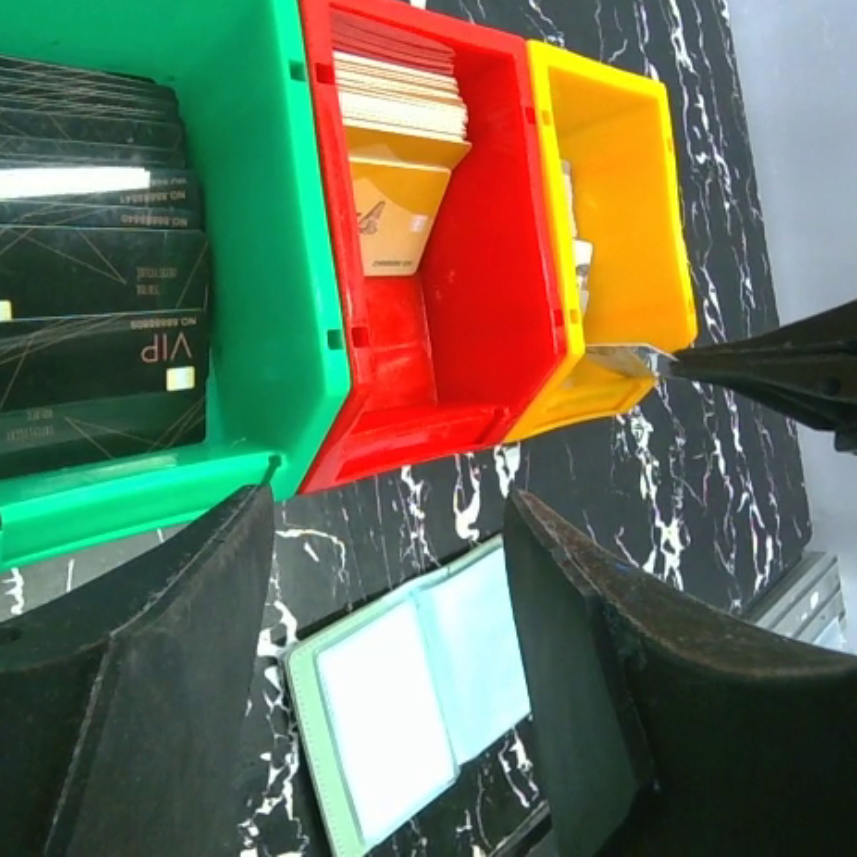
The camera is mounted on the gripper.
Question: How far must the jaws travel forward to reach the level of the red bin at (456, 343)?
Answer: 17.8 cm

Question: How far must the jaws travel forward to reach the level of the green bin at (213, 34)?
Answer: 17.5 cm

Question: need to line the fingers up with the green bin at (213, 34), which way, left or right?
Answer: Left

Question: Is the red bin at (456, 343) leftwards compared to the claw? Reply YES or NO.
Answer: NO

